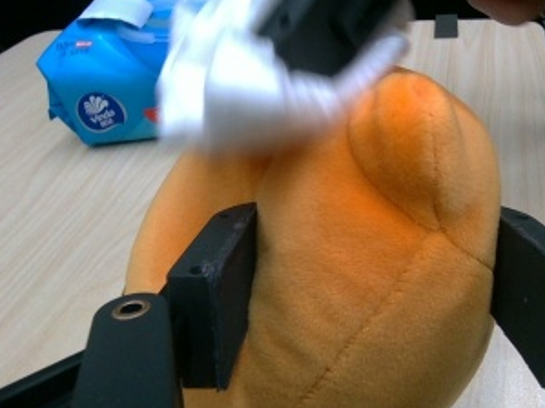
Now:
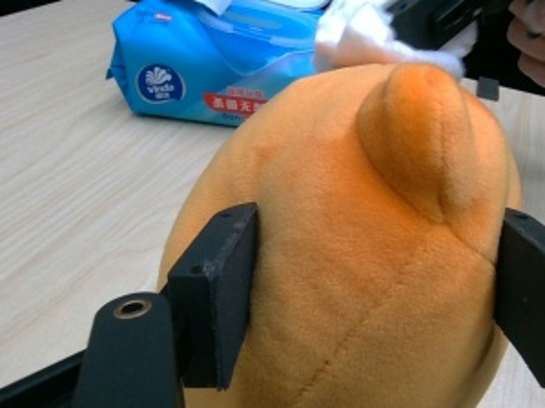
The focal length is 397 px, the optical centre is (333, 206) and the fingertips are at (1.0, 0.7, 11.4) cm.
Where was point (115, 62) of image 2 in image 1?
[53, 101]
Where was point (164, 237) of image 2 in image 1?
[128, 265]
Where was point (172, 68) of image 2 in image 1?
[105, 93]
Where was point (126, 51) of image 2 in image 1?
[58, 88]
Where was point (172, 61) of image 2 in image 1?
[103, 86]
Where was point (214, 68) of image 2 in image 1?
[145, 83]
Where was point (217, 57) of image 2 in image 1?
[145, 71]
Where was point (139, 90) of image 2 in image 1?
[83, 122]
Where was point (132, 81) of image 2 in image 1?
[73, 115]
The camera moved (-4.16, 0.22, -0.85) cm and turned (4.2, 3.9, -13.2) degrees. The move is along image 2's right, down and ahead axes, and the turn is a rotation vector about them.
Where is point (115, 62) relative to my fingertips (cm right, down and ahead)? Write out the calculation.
Match in image 1: (53, 101)
Lens distortion: small
Without the rotation = (53, 101) rotated by (-4.2, -3.9, 13.2) degrees = (47, 62)
Parallax in x = 47 - 115 = -68 px
Pixels from centre = 47 - 333 = -286 px
Depth = (focal length * move right - pixels from centre * move ahead) / parallax = (397 * (-4.16) - (-286) * (-0.85)) / (-68) = (-1651.52 - 243.1) / (-68) = -1894.62 / (-68) = 27.9 cm
Right of the camera ≈ -15.5 cm
Down from the camera ≈ -10.2 cm
From the fingertips = (right, down, depth) - fingertips = (-15.5, -10.2, 27.9) - (1.0, 0.7, 11.4) = (-16.5, -10.9, 16.5) cm
Would closing now pinch that exact spot? no
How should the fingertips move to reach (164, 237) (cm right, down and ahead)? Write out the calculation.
Match in image 1: (128, 265)
Lens distortion: small
Without the rotation = (128, 265) rotated by (-4.2, -3.9, 13.2) degrees = (78, 244)
Parallax in x = 78 - 164 = -86 px
Pixels from centre = 78 - 333 = -255 px
Depth = (focal length * move right - pixels from centre * move ahead) / parallax = (397 * (-4.16) - (-255) * (-0.85)) / (-86) = (-1651.52 - 216.75) / (-86) = -1868.27 / (-86) = 21.7 cm
Right of the camera = (x - centre x) * depth / focal length = (164 - 333) * 21.7 / 397 = -9.2 cm
Down from the camera = (y - centre y) * depth / focal length = (237 - 206) * 21.7 / 397 = 1.7 cm
From the fingertips = (right, down, depth) - fingertips = (-9.2, 1.7, 21.7) - (1.0, 0.7, 11.4) = (-10.2, 1.0, 10.3) cm
Would closing now pinch that exact spot? no
